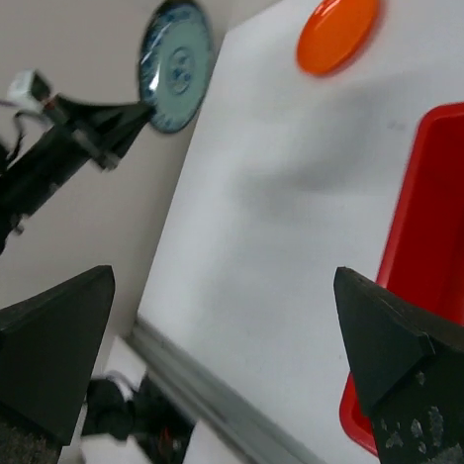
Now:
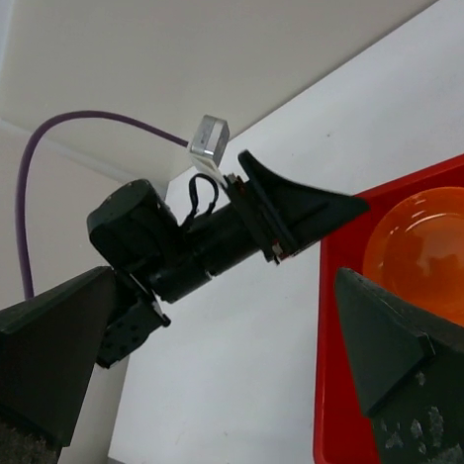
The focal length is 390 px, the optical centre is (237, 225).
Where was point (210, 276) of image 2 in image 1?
moved
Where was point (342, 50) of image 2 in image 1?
out of view
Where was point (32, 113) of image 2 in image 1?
out of view
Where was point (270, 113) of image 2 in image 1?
out of view
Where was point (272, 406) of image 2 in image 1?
[303, 323]
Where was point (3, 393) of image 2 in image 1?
on the gripper
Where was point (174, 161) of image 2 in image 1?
[236, 7]
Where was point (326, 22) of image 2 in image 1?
out of view
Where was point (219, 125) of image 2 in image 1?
moved
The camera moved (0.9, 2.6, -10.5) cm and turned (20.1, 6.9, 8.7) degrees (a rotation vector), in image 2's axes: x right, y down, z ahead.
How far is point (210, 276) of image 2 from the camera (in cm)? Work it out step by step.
Match in image 1: it moved, so can't triangulate
Estimated depth ≈ 37.1 cm
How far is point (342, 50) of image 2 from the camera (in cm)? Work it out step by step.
Match in image 1: out of view, so can't triangulate
Estimated depth ≈ 67.9 cm
